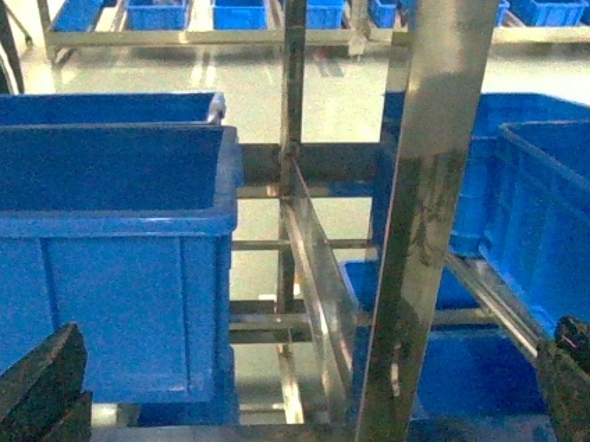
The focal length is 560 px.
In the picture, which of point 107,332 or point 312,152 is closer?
point 107,332

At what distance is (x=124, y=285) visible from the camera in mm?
419

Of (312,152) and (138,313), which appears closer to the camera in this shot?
(138,313)

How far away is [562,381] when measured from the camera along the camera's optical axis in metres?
0.097

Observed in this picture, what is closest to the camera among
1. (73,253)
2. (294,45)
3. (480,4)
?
(480,4)

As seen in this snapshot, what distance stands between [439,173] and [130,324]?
0.266m

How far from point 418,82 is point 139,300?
0.876ft

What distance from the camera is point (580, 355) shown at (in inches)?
3.72

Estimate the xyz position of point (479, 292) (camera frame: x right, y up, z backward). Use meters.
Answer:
(0.230, -0.090, -0.718)

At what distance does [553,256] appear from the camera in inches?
21.88

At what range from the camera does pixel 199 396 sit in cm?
46.4

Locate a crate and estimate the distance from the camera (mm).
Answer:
[21, 234], 384 mm

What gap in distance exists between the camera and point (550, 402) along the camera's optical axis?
106mm

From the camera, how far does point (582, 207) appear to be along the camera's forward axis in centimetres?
50.0

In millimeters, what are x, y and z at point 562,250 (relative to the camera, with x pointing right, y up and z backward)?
(250, -28, -537)

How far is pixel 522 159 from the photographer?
601 mm

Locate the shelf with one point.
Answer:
(426, 203)

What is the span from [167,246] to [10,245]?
11.3cm

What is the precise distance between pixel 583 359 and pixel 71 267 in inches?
15.04
